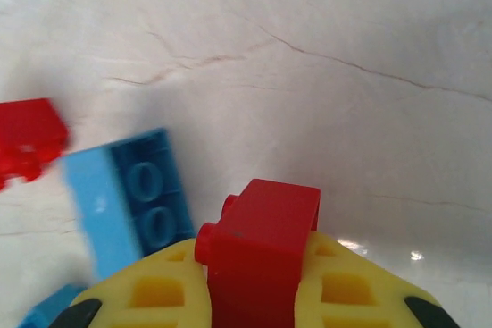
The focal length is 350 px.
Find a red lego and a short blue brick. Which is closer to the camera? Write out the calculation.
Red lego: pixel (252, 252), depth ≈ 6.6 cm
Short blue brick: pixel (125, 183), depth ≈ 10.5 cm
Comparison: 6.6 < 10.5
Answer: red lego
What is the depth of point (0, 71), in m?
0.156
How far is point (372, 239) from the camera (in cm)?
10.8
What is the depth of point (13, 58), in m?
0.151
